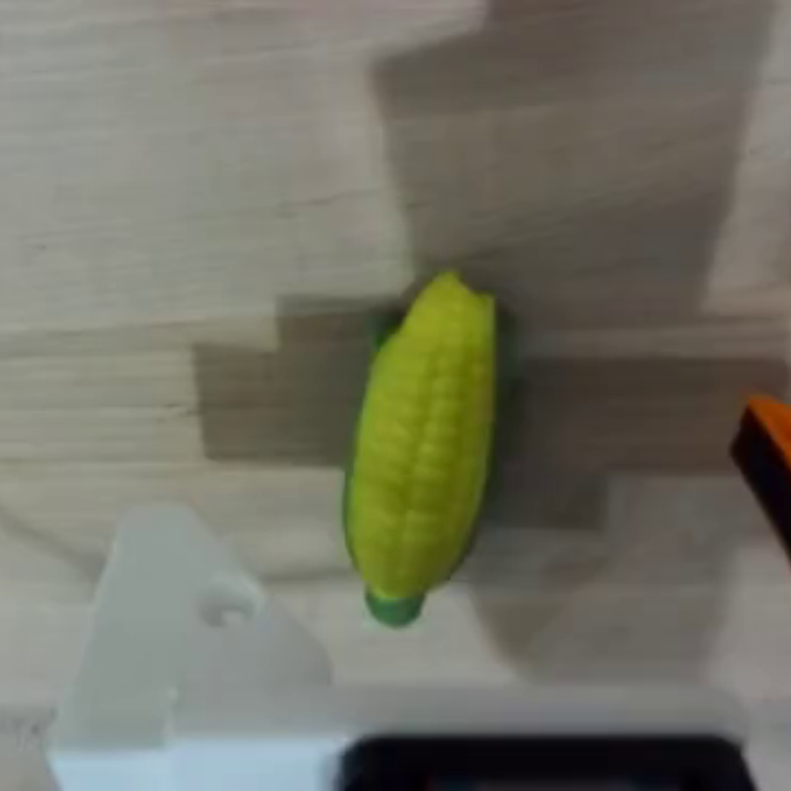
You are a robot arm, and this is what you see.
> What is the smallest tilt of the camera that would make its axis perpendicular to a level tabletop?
26 degrees.
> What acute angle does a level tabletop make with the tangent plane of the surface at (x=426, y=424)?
22 degrees.
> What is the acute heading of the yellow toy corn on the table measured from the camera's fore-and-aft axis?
8 degrees.
